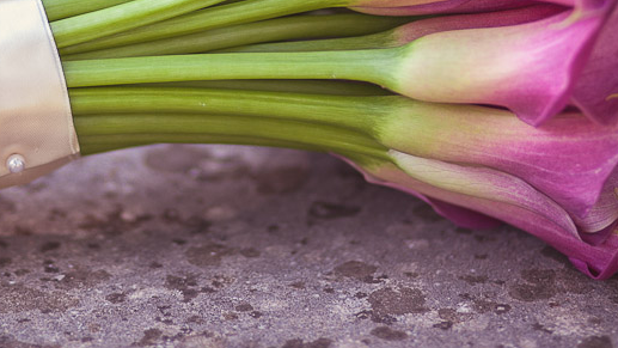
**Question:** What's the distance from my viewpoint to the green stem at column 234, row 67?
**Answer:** 48.7 centimetres

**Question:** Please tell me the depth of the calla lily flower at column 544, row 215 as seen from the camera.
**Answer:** 47.3 centimetres

